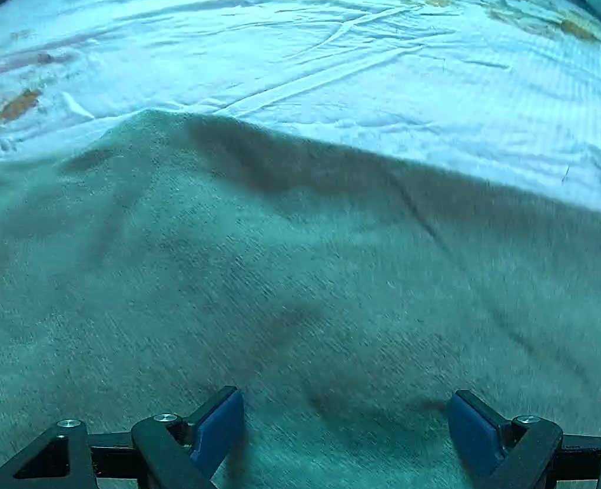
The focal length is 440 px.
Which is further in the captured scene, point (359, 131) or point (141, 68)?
point (141, 68)

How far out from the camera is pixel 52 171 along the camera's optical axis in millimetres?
244

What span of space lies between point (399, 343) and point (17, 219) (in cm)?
21.5

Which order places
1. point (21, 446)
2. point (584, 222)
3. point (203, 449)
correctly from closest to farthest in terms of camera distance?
point (203, 449) → point (21, 446) → point (584, 222)

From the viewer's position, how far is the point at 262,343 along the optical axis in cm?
17.1

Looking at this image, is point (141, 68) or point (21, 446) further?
point (141, 68)

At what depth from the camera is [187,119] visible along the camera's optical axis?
263 millimetres

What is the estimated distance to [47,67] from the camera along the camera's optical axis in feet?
1.463

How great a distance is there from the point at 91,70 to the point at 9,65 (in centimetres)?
18.6

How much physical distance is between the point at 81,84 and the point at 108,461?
42.5 cm

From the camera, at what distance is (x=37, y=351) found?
0.538ft

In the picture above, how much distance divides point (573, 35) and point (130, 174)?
0.750 meters

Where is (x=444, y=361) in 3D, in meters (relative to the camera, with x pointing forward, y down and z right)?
(0.168, 0.047, 0.059)

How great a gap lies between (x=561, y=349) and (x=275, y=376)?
0.131 m

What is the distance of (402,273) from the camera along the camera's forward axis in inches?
7.88

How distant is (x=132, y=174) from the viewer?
237mm

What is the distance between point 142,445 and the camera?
0.266ft

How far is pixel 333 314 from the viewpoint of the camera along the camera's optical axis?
181mm

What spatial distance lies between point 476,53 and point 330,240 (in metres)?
0.378

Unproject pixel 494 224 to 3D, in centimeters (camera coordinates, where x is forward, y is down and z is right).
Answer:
(22.4, -1.2, 10.6)

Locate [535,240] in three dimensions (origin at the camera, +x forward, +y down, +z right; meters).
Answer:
(0.219, -0.005, 0.130)

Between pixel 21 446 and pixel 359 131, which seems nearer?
pixel 21 446

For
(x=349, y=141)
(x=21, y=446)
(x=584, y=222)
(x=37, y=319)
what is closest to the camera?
(x=21, y=446)
